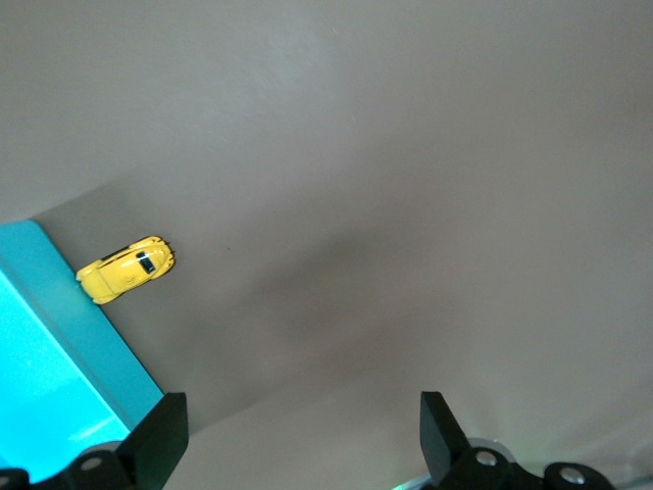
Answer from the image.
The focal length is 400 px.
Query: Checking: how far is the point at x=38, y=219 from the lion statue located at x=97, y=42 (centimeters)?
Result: No lion statue visible
Query: Estimate the true distance between the point at x=98, y=420 and the yellow beetle car located at x=128, y=270. Use centimeters.
Result: 23 cm
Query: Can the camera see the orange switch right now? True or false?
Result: False
Query: Please tell me the depth of the point at x=260, y=189 as seen from the camera. Use centimeters.
Result: 46 cm
